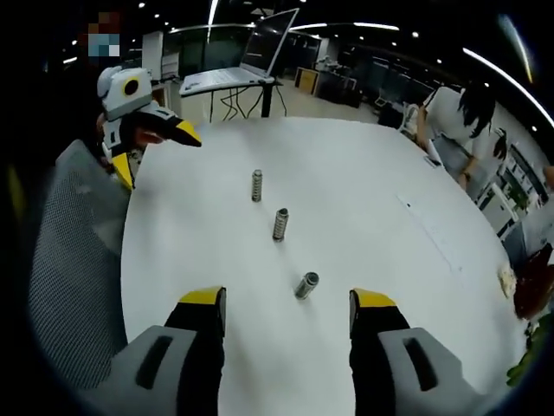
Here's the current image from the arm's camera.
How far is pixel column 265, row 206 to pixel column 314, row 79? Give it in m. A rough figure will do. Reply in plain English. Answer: Pixel column 265, row 206 and pixel column 314, row 79 are 4.92 m apart.
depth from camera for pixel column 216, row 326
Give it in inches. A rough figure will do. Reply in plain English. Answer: Pixel column 216, row 326 is at a depth of 3 in.
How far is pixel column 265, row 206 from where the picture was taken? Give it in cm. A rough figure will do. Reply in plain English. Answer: From the viewpoint of this photo, pixel column 265, row 206 is 30 cm away.
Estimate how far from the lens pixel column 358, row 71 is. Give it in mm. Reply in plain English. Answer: From the lens, pixel column 358, row 71 is about 3609 mm away.
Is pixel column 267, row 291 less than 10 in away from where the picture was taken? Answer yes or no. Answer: Yes.
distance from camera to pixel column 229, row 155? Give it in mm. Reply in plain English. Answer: Looking through the camera, pixel column 229, row 155 is about 392 mm away.
